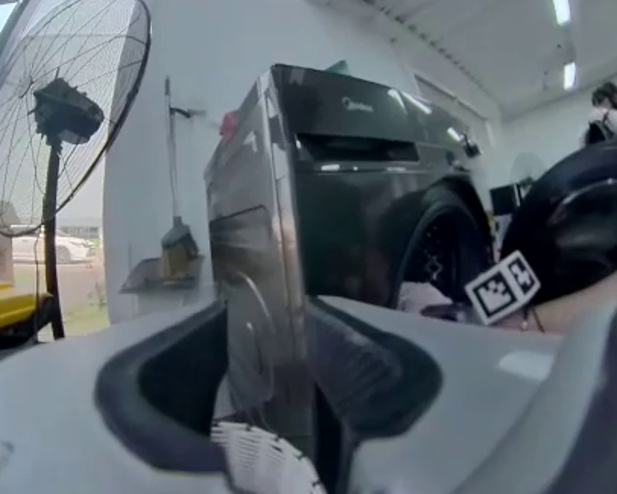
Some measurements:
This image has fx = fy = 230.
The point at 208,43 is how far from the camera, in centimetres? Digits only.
78.6

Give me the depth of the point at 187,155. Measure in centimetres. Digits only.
79.8

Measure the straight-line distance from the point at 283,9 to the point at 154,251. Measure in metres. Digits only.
1.725

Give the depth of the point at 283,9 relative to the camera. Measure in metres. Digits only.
1.030

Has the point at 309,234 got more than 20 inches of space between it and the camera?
no

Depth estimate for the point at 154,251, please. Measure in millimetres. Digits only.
751

